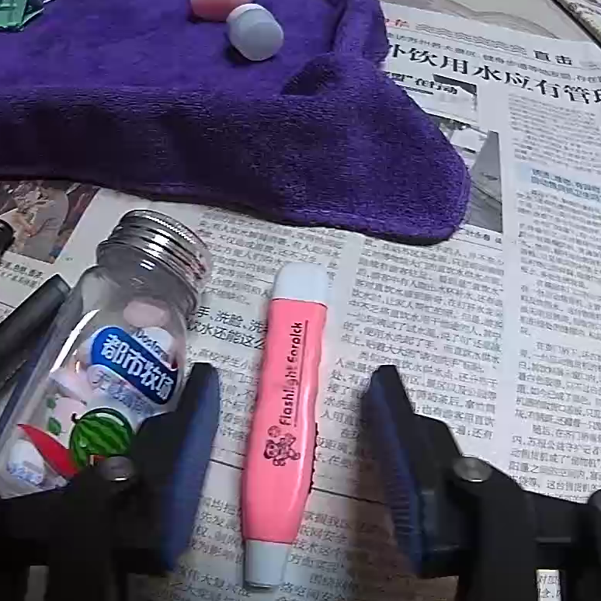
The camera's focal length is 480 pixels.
What's the minimum gripper opening that fits around the pink pen at (289, 404)?
Answer: 1.6 centimetres
I'd like the distance from the camera to the pink pen at (289, 404).
Answer: 11.3 centimetres
